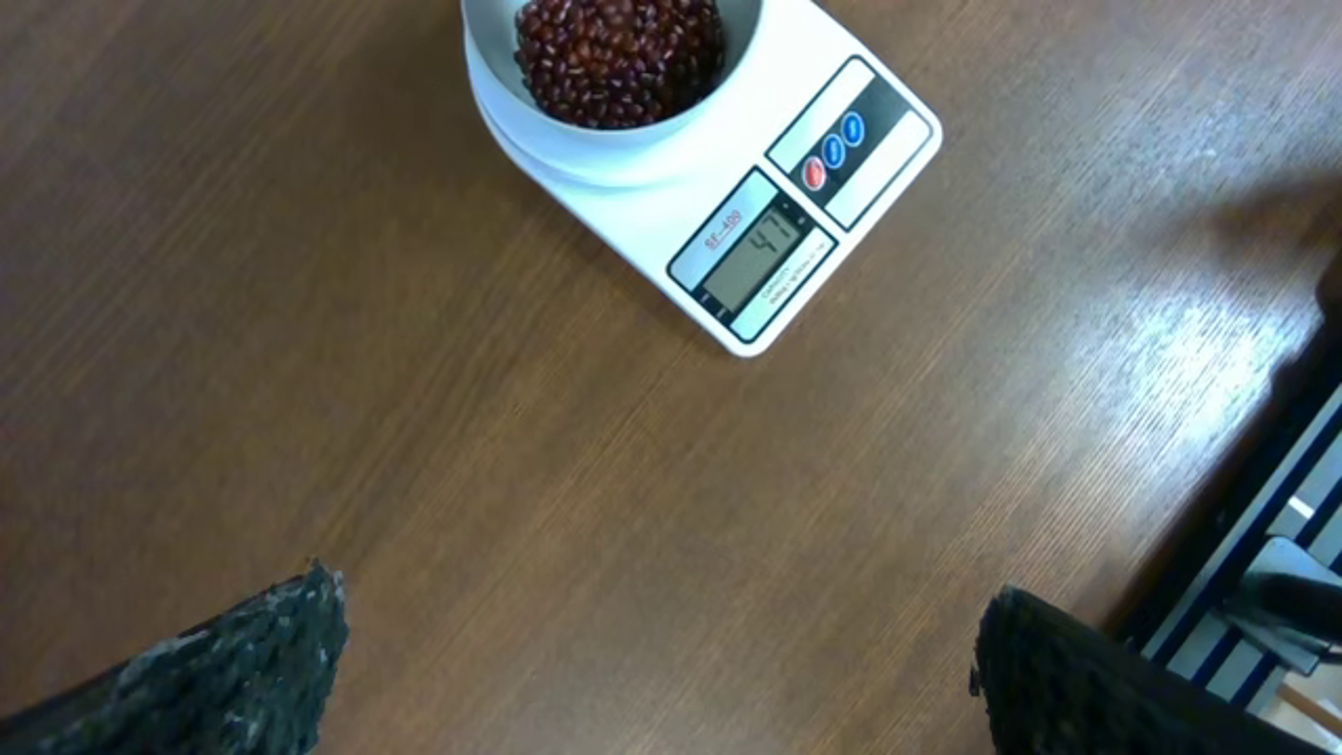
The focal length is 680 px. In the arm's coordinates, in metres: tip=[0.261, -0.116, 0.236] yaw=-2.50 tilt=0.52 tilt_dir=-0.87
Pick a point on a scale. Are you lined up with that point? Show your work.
Scale: pixel (808, 200)
Going straight down, the gripper lands at: (687, 476)
Offset right in the picture ≈ 0.058 m
Offset up in the picture ≈ 0.136 m
Picture right, in the arm's axes = (cos(yaw), sin(yaw)) = (cos(-2.50), sin(-2.50)) = (-0.801, -0.598)
Picture up, in the arm's axes = (-sin(yaw), cos(yaw)) = (0.598, -0.801)
Move = offset right · picture right + offset up · picture up = 0.058 · (-0.801, -0.598) + 0.136 · (0.598, -0.801) = (0.035, -0.144) m
New position = tip + move = (0.261, -0.116) + (0.035, -0.144) = (0.296, -0.260) m
Distance to move = √(0.035² + (-0.144)²) = 0.148 m
Lined up (within 0.02 m)? 0.148 ≥ 0.02, so no
